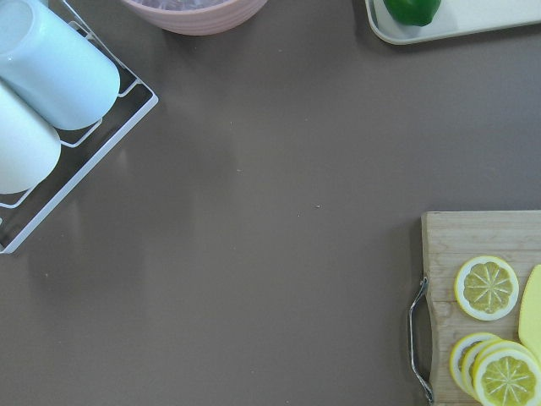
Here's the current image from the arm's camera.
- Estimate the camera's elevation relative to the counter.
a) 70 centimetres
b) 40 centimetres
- b
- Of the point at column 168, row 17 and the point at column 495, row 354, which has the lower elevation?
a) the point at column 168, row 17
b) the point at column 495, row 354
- b
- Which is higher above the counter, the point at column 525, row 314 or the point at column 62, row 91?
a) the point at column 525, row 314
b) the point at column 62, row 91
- b
